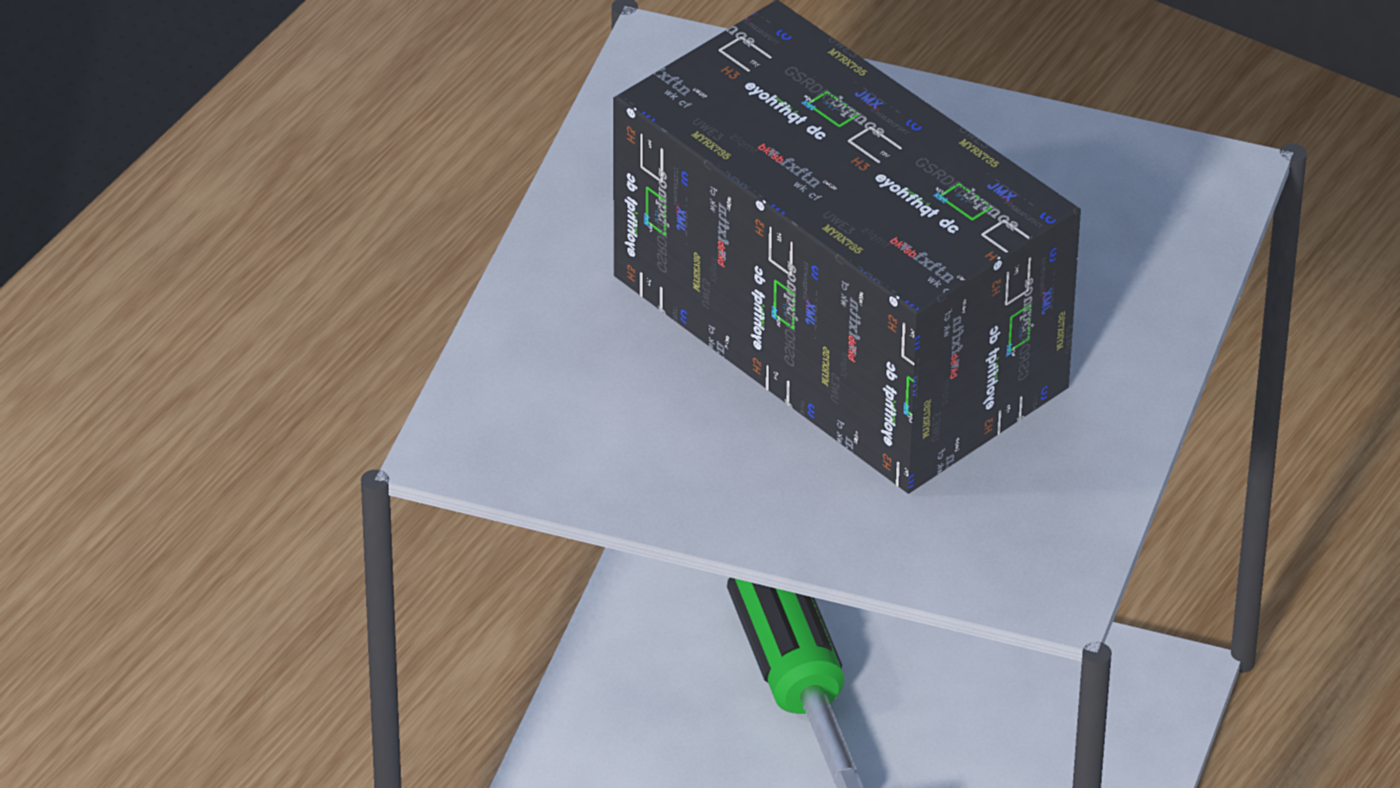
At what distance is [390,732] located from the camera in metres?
1.83

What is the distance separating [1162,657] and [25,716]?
0.38 m

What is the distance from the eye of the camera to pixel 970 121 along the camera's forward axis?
1.88m

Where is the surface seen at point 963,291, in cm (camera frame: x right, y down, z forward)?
(7.5, -2.9, 172.3)

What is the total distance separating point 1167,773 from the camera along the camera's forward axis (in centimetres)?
198.7

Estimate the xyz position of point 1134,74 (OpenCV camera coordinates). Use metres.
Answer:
(0.161, -0.119, 2.249)

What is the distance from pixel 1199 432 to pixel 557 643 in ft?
0.80

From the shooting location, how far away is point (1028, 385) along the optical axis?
1777mm

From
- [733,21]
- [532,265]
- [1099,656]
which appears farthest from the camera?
[733,21]

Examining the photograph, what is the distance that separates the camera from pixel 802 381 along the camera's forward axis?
69.90 inches

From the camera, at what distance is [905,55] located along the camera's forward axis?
225.6 centimetres

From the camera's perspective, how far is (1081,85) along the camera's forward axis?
2.24 meters

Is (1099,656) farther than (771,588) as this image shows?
No

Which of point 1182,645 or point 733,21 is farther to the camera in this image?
point 733,21

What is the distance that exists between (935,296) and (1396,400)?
1.459ft

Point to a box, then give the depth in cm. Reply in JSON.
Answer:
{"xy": [844, 244], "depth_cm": 173.2}

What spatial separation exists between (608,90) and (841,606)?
0.24 meters

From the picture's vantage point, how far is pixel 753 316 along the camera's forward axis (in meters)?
1.78
